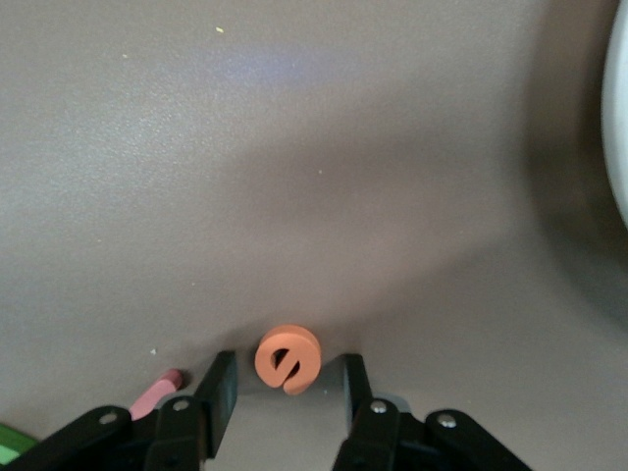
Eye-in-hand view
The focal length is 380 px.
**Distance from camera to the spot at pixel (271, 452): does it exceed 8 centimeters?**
Yes

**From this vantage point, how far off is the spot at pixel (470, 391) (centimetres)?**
15.8

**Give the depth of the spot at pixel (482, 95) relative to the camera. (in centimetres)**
13.1

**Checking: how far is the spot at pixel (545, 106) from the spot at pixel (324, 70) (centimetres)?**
7.8

